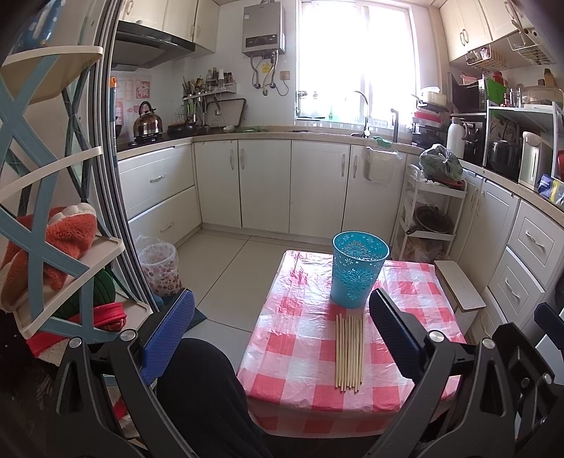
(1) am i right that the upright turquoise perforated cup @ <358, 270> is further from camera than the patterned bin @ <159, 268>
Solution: no
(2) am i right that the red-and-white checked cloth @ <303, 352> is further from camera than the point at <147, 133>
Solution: no
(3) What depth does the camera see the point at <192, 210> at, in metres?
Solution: about 1.607 m
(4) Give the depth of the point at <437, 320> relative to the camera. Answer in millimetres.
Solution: about 420 mm
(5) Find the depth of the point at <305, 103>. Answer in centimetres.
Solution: about 168.0 cm
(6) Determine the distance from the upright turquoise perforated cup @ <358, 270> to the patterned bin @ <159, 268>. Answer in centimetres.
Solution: about 91.1 cm
